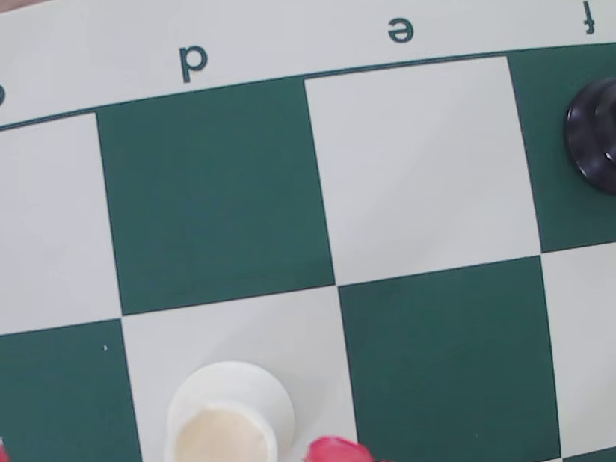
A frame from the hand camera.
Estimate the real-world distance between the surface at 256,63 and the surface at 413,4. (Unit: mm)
31 millimeters.
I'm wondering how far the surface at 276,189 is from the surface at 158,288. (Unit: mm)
27 millimeters.
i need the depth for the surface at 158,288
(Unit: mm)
159 millimeters.
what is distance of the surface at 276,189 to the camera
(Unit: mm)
161 millimeters.
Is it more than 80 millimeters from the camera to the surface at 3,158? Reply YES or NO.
YES.
